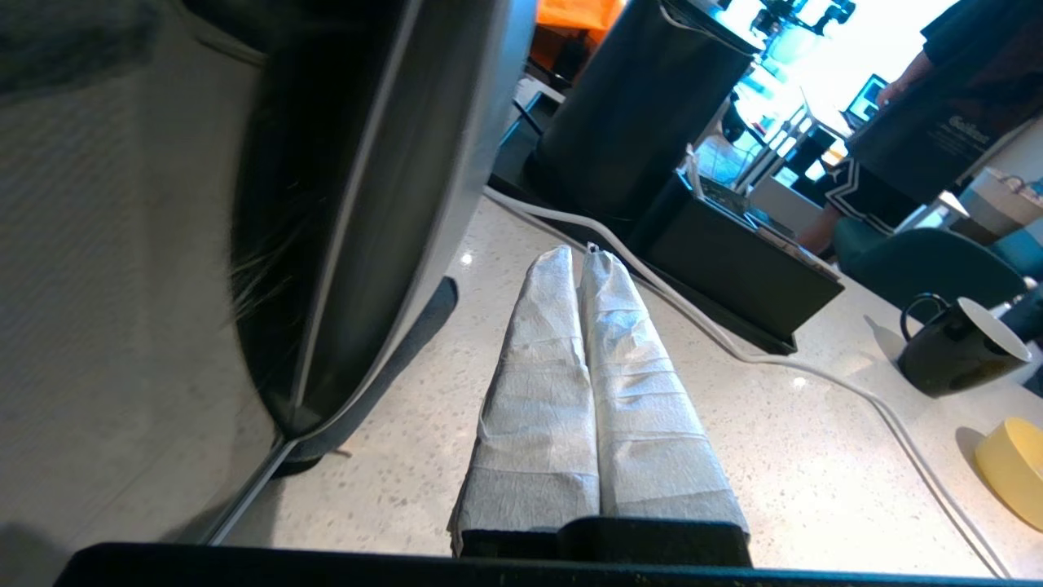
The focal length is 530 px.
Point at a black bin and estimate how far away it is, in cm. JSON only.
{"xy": [636, 106], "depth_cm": 44.8}
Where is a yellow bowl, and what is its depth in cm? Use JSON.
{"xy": [1014, 468], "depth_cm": 51.0}
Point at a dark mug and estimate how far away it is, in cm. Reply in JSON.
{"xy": [953, 342], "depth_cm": 57.2}
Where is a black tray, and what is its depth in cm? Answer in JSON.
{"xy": [732, 269], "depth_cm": 47.9}
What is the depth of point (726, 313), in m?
0.50
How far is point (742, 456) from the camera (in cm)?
40.5
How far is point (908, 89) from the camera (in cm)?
156.7
